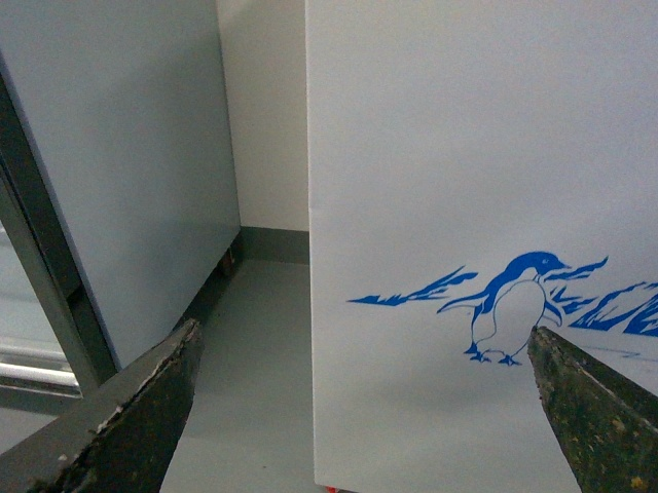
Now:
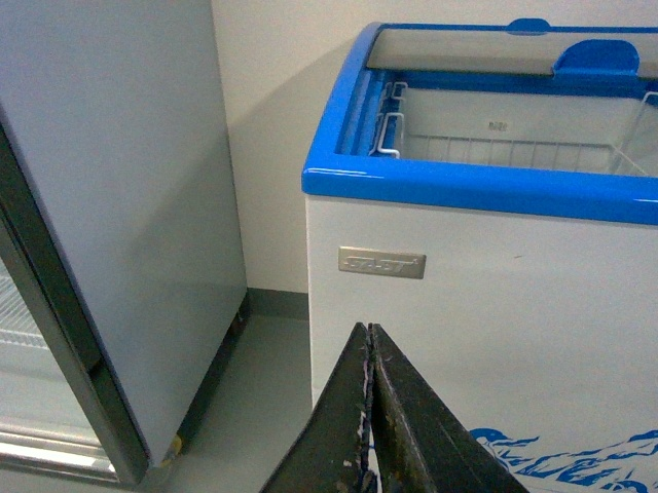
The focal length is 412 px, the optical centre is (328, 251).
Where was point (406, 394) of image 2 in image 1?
on the gripper
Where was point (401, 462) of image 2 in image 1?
on the gripper
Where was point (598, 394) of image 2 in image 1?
hidden
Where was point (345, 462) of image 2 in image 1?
on the gripper
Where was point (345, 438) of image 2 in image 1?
on the gripper
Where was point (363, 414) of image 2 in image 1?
on the gripper
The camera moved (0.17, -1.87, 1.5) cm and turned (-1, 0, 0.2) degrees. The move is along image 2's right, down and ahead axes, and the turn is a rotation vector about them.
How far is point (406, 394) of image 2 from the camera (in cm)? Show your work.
Match in image 1: it moves with the camera, so can't triangulate
Estimated depth ≈ 7.4 cm
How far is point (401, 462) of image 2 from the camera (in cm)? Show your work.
Match in image 1: it moves with the camera, so can't triangulate
Estimated depth ≈ 7.0 cm
